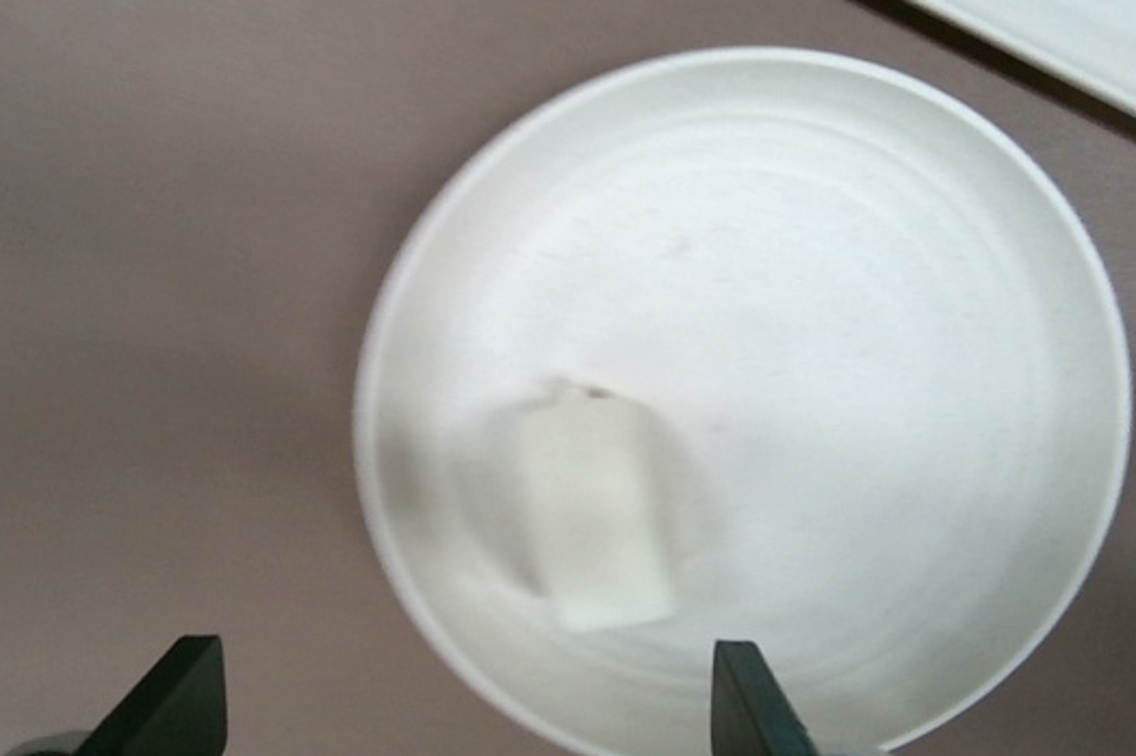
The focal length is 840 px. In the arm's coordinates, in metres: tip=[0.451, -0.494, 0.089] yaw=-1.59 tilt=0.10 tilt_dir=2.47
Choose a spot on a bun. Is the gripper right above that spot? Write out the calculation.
Bun: pixel (590, 518)
Spot straight below the gripper: (502, 540)
Offset right in the image: about 0.026 m
Offset up in the image: about 0.006 m
Image right, in the arm's axes = (cos(yaw), sin(yaw)) = (cos(-1.59), sin(-1.59)) = (-0.019, -1.000)
Image up, in the arm's axes = (-sin(yaw), cos(yaw)) = (1.000, -0.019)
Move = offset right * image right + offset up * image up = 0.026 * (-0.019, -1.000) + 0.006 * (1.000, -0.019) = (0.006, -0.026) m
Target = tip + move = (0.451, -0.494) + (0.006, -0.026) = (0.457, -0.520) m
Distance to move = sqrt(0.006^2 + (-0.026)^2) = 0.027 m
Lined up (within 0.02 m)? 0.027 >= 0.02, so no
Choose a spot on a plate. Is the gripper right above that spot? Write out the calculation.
Plate: pixel (863, 388)
Spot straight below the gripper: (502, 540)
Offset right in the image: about 0.103 m
Offset up in the image: about 0.043 m
Image right, in the arm's axes = (cos(yaw), sin(yaw)) = (cos(-1.59), sin(-1.59)) = (-0.019, -1.000)
Image up, in the arm's axes = (-sin(yaw), cos(yaw)) = (1.000, -0.019)
Move = offset right * image right + offset up * image up = 0.103 * (-0.019, -1.000) + 0.043 * (1.000, -0.019) = (0.041, -0.104) m
Target = tip + move = (0.451, -0.494) + (0.041, -0.104) = (0.492, -0.598) m
Distance to move = sqrt(0.041^2 + (-0.104)^2) = 0.112 m
Lined up (within 0.02 m)? 0.112 >= 0.02, so no
